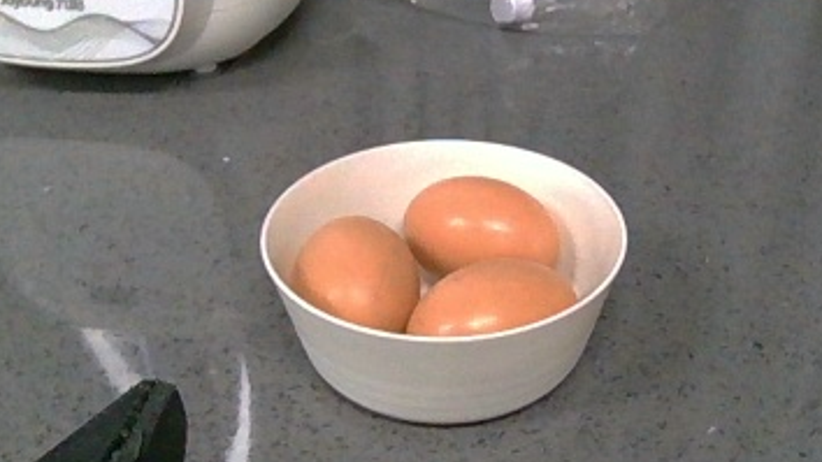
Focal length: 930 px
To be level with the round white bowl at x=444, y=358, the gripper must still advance 5 inches.
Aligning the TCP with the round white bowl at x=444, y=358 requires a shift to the left.
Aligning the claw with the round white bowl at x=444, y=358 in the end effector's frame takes 1 inch left and 4 inches down.
